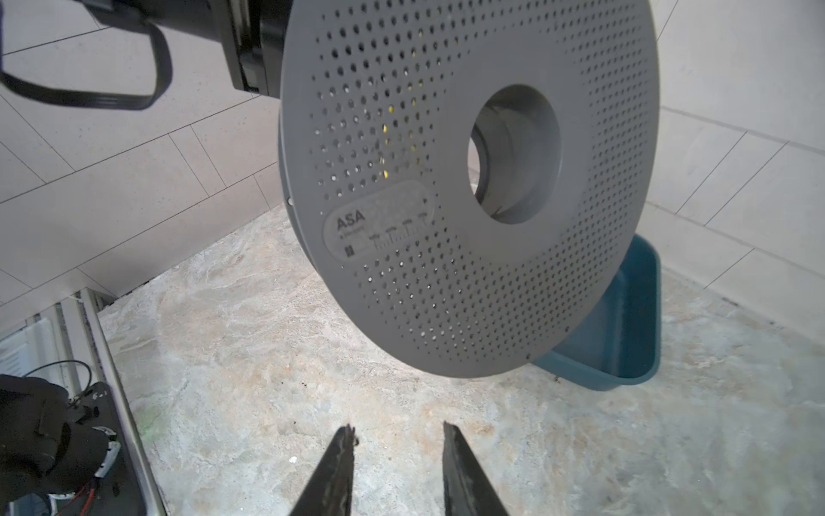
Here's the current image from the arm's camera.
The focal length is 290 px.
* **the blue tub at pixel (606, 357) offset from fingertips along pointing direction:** 0.243 m
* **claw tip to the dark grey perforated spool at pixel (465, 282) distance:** 0.067 m
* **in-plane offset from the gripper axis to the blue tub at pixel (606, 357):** 0.289 m right and 0.181 m down
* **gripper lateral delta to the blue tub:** 0.289 m right
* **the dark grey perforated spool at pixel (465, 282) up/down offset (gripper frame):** 0.028 m up
